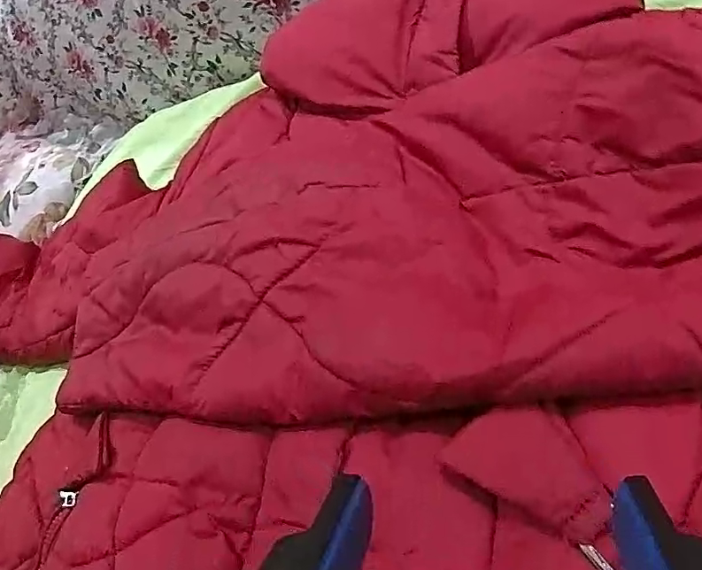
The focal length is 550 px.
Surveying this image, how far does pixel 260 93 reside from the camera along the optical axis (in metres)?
0.417

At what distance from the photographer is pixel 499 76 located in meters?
0.225

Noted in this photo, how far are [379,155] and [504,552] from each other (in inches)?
7.09

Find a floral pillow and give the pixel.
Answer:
(6, 181)

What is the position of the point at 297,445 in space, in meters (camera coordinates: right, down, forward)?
(-0.023, 0.064, 0.214)

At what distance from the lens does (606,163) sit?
0.631 feet

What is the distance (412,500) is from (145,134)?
1.739 feet

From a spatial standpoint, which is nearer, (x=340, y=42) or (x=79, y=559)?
(x=79, y=559)

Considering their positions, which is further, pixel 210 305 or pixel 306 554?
pixel 210 305

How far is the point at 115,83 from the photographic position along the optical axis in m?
0.585

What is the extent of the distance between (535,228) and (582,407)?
77 millimetres

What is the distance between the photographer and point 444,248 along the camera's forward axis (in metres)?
0.210

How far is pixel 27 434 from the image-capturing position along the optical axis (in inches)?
16.00

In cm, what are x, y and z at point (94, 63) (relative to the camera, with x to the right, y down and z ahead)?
(-32.3, -26.6, 56.9)

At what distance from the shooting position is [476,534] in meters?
0.156

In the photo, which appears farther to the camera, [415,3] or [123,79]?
[123,79]

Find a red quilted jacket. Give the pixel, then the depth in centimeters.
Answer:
(477, 288), 19.7 centimeters

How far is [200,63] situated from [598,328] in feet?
1.700

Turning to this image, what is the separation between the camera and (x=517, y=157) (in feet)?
0.705
